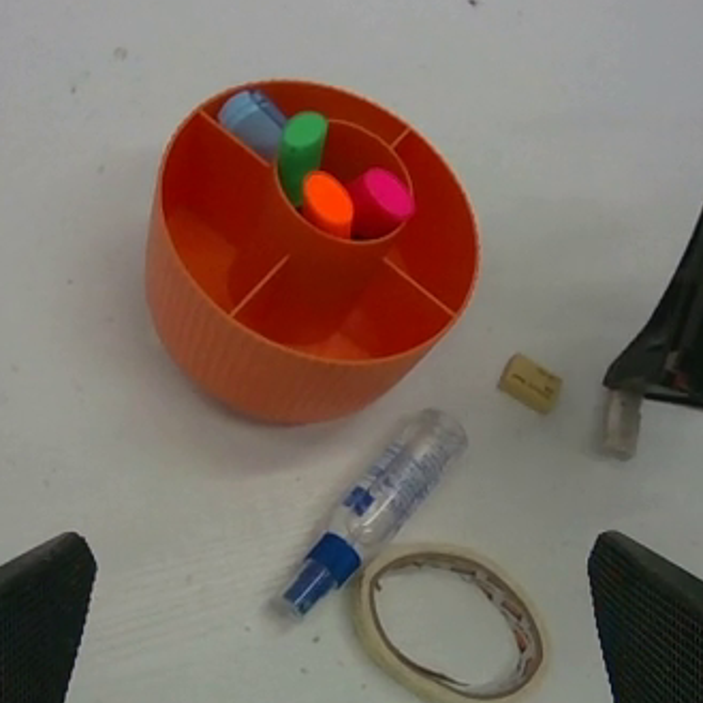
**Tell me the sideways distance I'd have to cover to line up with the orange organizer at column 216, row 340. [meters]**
Roughly 0.058 meters to the left.

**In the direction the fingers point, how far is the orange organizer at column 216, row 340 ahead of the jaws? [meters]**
Close to 0.189 meters.

